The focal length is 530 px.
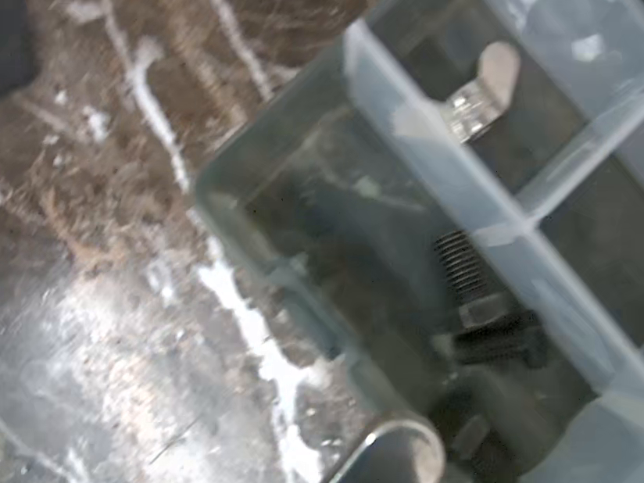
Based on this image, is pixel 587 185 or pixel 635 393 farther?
pixel 587 185

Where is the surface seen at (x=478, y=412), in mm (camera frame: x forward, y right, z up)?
(178, 54, -55)

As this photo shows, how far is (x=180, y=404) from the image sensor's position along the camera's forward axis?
0.662 feet

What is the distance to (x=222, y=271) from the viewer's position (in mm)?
204

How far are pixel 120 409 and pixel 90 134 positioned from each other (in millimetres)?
99

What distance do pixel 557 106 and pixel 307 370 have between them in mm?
137

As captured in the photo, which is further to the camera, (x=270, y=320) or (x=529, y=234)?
(x=270, y=320)

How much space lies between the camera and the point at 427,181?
19.3 cm

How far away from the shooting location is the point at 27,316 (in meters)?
0.205

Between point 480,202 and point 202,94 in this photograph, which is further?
point 202,94

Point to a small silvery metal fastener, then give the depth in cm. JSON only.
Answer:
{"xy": [395, 462], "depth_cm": 8.8}

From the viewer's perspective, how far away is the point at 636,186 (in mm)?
200

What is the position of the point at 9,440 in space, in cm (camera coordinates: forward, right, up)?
(20.3, -11.7, -7.0)

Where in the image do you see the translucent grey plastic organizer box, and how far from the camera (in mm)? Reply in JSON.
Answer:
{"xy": [293, 165], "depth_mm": 205}

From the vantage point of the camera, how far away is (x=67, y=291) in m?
0.205

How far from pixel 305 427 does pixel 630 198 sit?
0.150 meters

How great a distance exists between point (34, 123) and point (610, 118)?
0.209m

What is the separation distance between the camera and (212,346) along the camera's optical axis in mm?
203

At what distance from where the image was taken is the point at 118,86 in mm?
209
